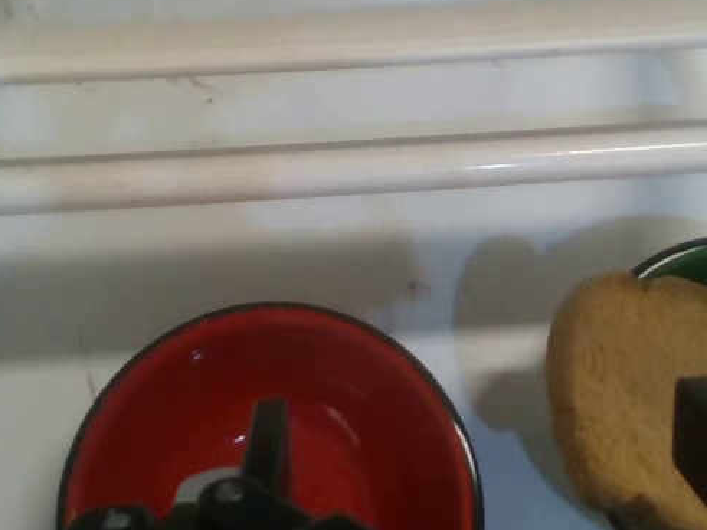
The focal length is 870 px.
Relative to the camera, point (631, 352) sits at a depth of 33 cm.
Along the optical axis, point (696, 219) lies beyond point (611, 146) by 13 cm.
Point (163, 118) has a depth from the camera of 44 cm.
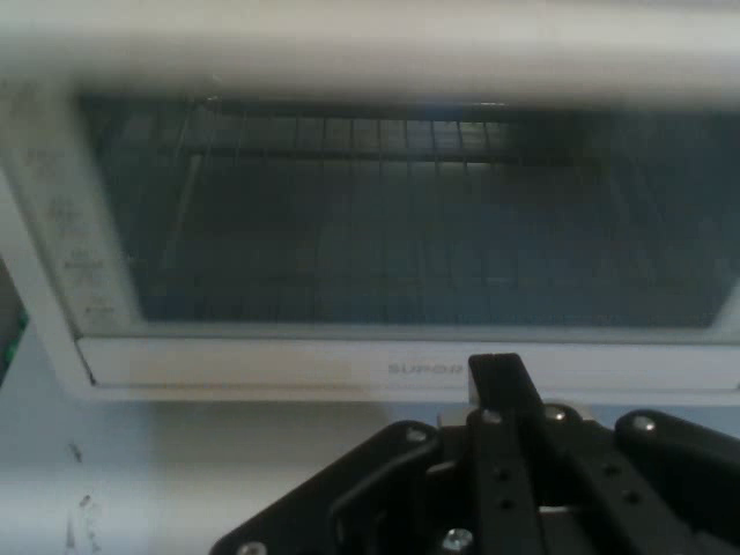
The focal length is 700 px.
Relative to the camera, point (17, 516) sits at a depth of 39 cm.
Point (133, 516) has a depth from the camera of 40 cm.
